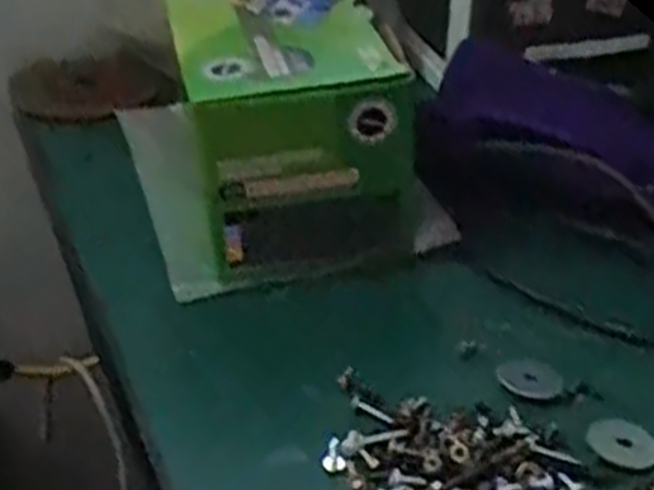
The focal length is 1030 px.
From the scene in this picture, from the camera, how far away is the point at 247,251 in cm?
49.9

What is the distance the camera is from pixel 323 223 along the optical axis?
508 millimetres

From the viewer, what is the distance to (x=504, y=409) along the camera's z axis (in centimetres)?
42.7

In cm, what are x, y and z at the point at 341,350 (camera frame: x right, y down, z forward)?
(0.7, 5.5, 53.0)

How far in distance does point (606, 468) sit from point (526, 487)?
0.123ft

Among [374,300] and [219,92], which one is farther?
[374,300]

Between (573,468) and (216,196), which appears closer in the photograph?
(573,468)

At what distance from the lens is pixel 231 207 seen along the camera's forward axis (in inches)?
18.98

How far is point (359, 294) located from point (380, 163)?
0.074 meters

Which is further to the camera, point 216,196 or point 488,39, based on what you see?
point 488,39

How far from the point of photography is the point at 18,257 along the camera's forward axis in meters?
0.854

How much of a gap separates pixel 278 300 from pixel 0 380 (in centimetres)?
41.9

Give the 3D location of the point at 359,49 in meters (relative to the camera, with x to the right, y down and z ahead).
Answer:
(0.015, -0.092, 0.487)

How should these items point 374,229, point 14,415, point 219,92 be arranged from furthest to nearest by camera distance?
point 14,415 > point 374,229 > point 219,92

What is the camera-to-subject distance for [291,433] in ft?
1.713

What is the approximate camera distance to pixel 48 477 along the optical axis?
3.279 ft

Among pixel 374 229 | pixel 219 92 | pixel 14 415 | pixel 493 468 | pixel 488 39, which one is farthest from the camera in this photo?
pixel 14 415

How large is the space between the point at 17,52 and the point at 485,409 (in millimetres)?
402

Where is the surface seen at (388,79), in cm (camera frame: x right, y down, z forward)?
(2.8, -7.6, 47.2)

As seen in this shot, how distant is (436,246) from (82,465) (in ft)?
1.954

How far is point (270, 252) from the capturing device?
0.505m

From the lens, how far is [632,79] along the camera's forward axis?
2.112 ft

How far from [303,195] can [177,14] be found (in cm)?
12.9
